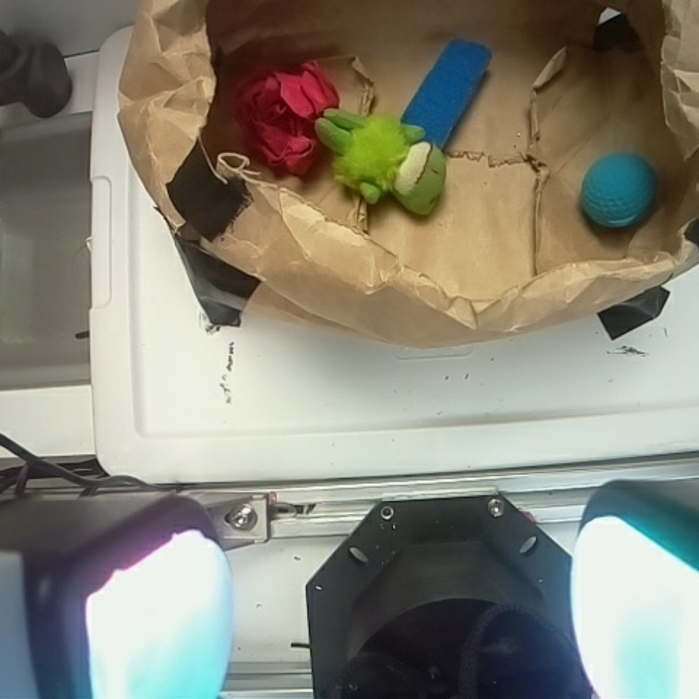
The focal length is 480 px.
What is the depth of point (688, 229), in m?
0.164
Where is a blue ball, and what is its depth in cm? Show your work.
Pixel: (619, 192)
Endpoints: (613, 227), (624, 153)
Span in the image = √((624 − 613)² + (227 − 153)²) = 75 px
Physical span ≈ 4.1 cm
Distance from the camera = focal length × physical span / span in the image = 480 × 4.1 / 75 = 26.2 cm
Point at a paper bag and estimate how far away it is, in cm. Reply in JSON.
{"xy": [377, 284], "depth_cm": 15.7}
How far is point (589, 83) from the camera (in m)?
0.280
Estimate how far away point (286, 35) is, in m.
0.280
